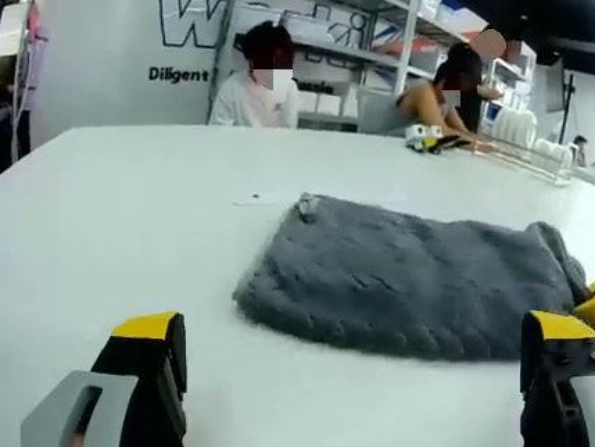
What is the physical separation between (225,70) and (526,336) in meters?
2.16

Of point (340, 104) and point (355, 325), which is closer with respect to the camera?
point (355, 325)

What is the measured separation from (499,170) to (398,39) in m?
2.60

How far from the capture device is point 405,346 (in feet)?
0.56

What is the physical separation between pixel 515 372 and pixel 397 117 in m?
1.62

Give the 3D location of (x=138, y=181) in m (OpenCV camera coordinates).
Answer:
(-0.241, -0.054, 0.390)

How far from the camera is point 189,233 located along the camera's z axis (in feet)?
0.93

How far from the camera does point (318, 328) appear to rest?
18.2 cm

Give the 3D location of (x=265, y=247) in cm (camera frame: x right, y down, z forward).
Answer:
(-3.1, 2.3, 28.1)

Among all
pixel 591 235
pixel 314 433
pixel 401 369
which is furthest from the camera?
pixel 591 235

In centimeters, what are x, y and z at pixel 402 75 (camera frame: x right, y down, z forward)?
(88.8, -128.5, 220.7)

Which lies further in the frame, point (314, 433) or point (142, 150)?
point (142, 150)

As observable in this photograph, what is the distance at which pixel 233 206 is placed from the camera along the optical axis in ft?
1.17

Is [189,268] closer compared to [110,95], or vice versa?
[189,268]

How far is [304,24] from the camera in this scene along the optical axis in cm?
203.1

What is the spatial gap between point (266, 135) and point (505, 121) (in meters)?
0.97

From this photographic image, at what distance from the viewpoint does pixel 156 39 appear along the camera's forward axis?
1.87 metres

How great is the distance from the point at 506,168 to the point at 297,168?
2.809 ft

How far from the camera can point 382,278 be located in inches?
7.92

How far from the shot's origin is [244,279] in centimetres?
23.2

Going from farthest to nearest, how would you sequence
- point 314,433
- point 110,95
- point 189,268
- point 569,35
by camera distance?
point 569,35 > point 110,95 > point 189,268 > point 314,433

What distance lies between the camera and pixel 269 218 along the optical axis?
0.34 meters

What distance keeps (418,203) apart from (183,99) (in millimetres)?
2376
